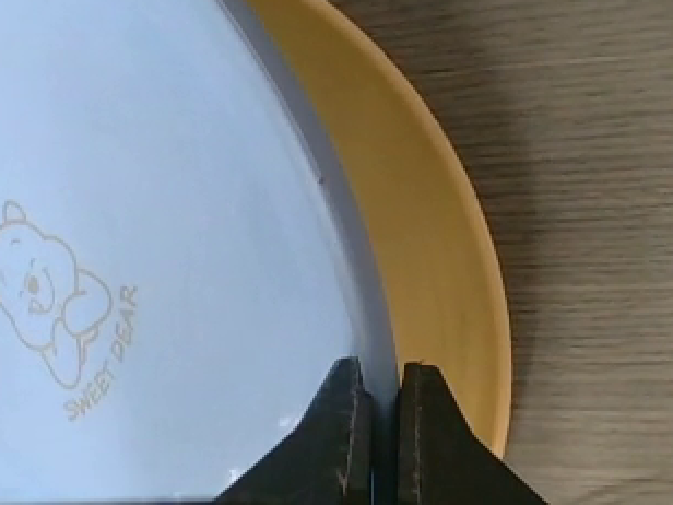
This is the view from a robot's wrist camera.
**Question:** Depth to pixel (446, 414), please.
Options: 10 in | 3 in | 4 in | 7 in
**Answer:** 4 in

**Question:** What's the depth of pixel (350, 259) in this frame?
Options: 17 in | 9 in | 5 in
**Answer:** 5 in

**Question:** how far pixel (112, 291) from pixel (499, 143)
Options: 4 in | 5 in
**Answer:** 4 in

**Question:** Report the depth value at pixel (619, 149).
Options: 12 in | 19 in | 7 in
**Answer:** 7 in

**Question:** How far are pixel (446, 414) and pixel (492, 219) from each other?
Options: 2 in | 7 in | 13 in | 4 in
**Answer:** 4 in

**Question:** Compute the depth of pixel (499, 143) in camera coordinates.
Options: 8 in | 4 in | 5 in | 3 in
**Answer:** 8 in

